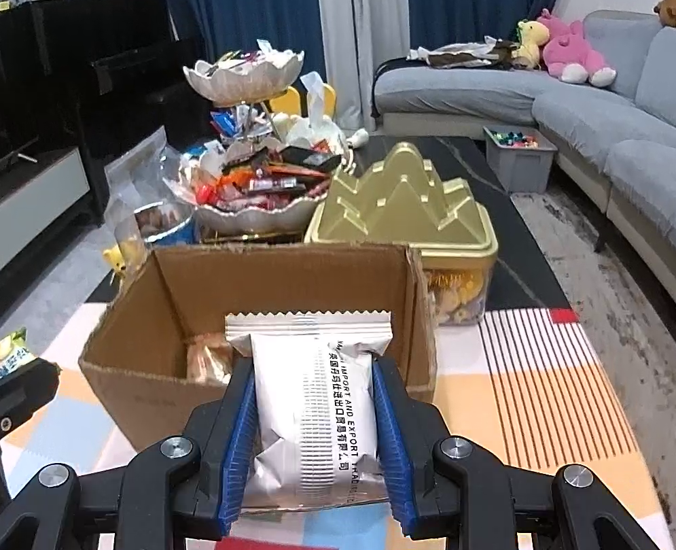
[request] What's farther from the viewpoint: the surface at <83, 262> or the surface at <464, 283>?
[reply] the surface at <83, 262>
[request] I need to know: is the surface at <325, 484> nearer the camera than the surface at <40, 200> is? Return a boolean.
[reply] true
[request] what's the gap in depth from the surface at <108, 432> to the surface at <327, 69>
[reply] approximately 2030 millimeters
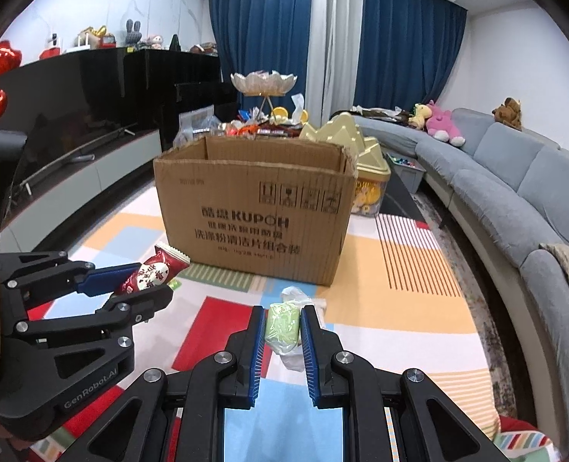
[request] What's farther from the viewpoint: the surface at <154, 215> or the surface at <323, 180>?
[reply] the surface at <154, 215>
[request] I need to know: is the surface at <327, 268> nearer the camera than the surface at <271, 92> is? Return a boolean.
[reply] true
[request] what's the gap in depth from the surface at <220, 165> to the surface at <383, 107>
[reply] approximately 2026 millimeters
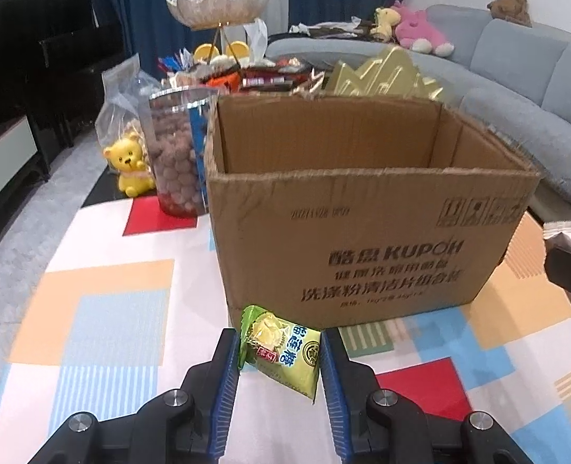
[request] What's farther from the viewpoint: the surface at <412, 47> or the surface at <284, 255>?
[reply] the surface at <412, 47>
[request] I need to know: is the surface at <450, 248> nearer the camera than the surface at <59, 284> is? Return a boolean.
[reply] true
[request] what's the gap in depth from the surface at <358, 247> to the surface at <36, 67>
[reply] approximately 847 millimeters
